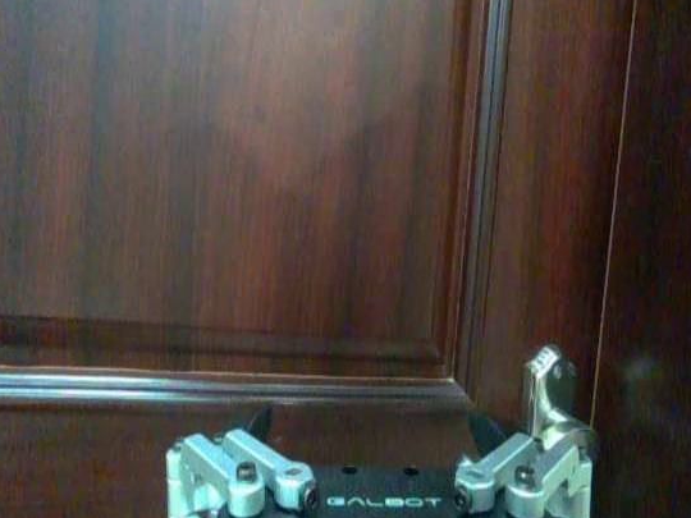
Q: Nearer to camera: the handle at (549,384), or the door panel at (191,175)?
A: The door panel
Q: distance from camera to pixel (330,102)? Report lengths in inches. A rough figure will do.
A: Around 12 in
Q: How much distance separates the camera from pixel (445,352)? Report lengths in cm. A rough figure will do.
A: Around 34 cm
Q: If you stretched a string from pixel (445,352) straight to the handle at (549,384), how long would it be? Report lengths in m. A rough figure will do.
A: Around 0.09 m
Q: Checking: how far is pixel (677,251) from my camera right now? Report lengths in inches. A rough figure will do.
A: Around 12 in
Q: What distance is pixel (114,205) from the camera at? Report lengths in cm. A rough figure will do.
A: Around 29 cm
